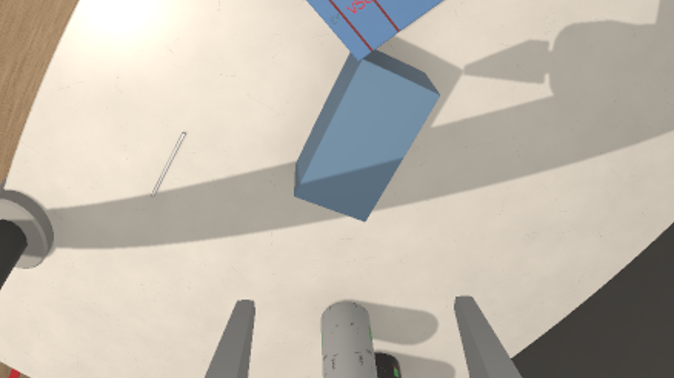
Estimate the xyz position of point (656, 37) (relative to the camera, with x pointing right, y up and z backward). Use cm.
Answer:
(29.0, 14.3, -36.5)

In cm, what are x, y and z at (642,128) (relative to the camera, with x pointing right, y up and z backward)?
(30.0, 6.4, -41.3)

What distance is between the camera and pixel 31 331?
0.518 meters

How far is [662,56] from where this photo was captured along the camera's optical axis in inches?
14.71

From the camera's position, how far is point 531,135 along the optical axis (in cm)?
41.5

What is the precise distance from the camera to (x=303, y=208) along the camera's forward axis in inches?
17.46

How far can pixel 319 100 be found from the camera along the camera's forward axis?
0.390 m

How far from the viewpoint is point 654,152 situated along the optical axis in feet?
1.403

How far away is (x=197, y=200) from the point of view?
0.433 m

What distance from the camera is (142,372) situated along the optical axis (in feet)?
1.843

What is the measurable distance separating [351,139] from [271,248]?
0.166 metres

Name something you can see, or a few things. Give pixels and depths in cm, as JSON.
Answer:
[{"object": "can", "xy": [350, 369], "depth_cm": 42.5}, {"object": "block", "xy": [363, 134], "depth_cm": 34.9}]
